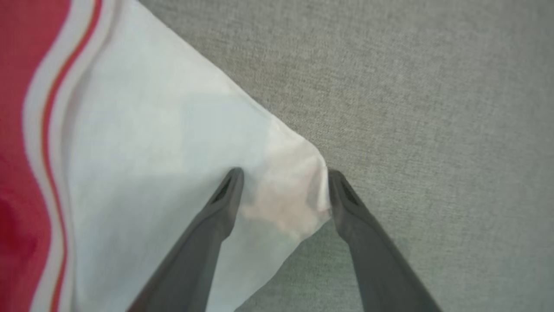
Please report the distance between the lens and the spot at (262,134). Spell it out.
ninety millimetres
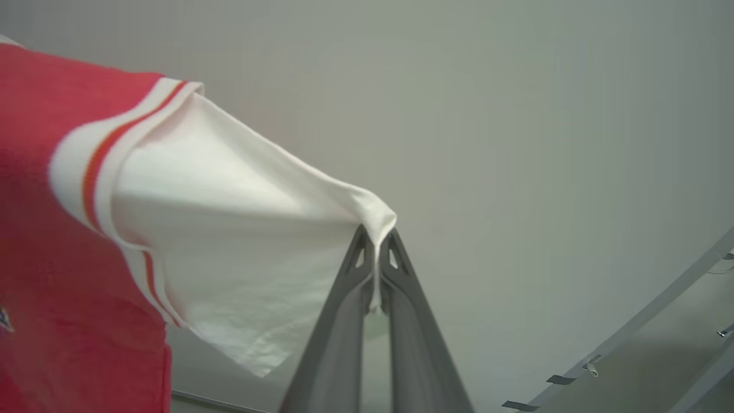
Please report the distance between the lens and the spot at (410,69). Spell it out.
two hundred twenty-eight millimetres
